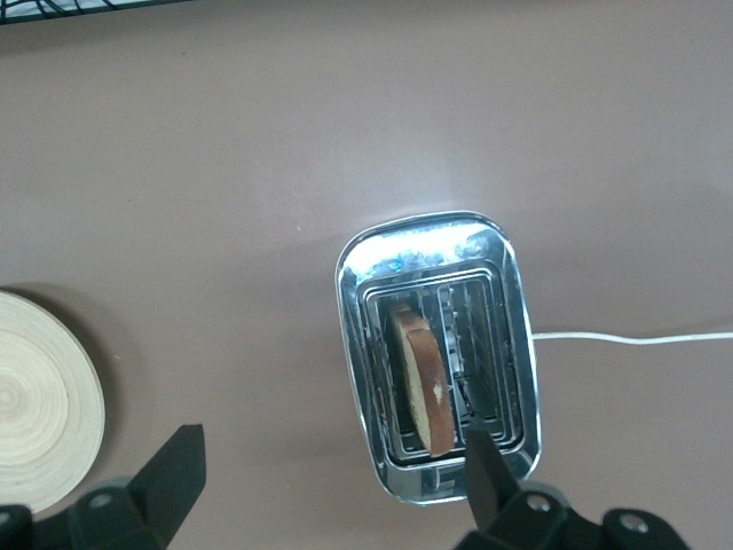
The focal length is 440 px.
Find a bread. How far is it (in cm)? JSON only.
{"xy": [428, 395], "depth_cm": 32.2}
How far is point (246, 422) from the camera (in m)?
0.57
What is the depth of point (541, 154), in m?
0.53
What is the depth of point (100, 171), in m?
0.55
